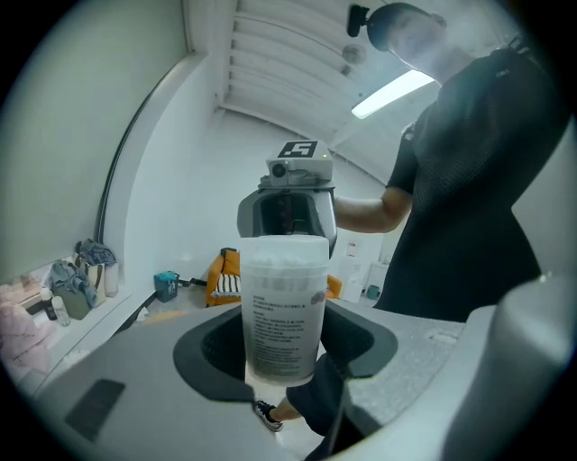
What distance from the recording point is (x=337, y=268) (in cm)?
252.8

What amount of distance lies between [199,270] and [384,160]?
399.4cm

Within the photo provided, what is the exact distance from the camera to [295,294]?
0.227ft

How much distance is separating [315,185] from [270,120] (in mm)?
2470

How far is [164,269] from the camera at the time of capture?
4.268 feet

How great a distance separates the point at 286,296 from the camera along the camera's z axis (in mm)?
69

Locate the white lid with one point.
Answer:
[285,248]

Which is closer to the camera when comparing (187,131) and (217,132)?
(187,131)

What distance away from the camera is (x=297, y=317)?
70mm

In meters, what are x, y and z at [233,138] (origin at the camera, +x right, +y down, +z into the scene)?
(-0.843, -1.429, 1.795)

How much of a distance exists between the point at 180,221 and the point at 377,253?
3998 mm

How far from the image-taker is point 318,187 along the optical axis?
0.537 ft

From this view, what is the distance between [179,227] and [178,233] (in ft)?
0.312

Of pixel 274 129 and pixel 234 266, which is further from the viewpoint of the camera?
pixel 274 129

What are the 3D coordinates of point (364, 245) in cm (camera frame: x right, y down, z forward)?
(169.2, 33.7, 274.4)

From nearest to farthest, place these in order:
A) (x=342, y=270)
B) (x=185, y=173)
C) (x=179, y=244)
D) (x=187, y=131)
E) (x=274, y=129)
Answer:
(x=187, y=131)
(x=185, y=173)
(x=179, y=244)
(x=274, y=129)
(x=342, y=270)

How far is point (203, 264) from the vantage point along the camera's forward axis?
1.788m

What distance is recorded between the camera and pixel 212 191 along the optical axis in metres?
1.771
